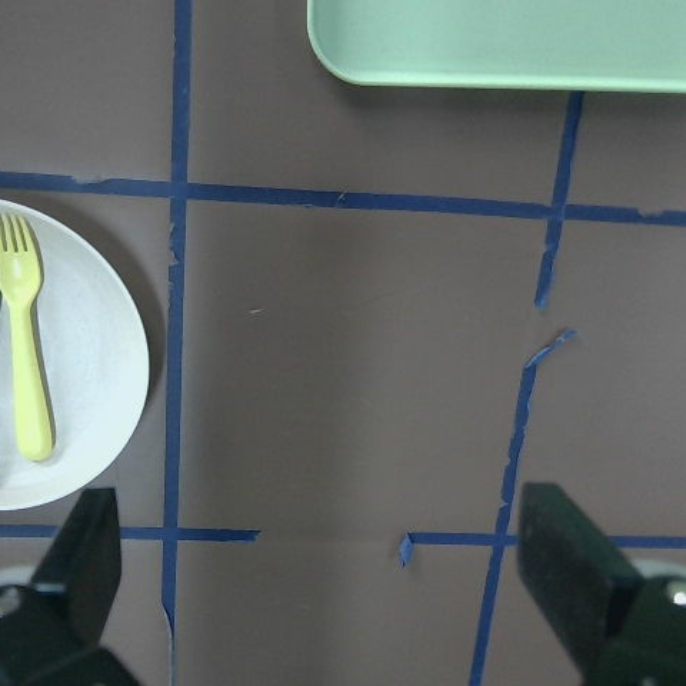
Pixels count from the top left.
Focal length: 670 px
does the gripper need to shift left to line up with the pale yellow fork
Write 1 for yes and 0 for no.
Answer:
1
how much further does the gripper need to advance to be level with the pale yellow fork
Reply in plain English.
Answer:
Close to 25.4 centimeters.
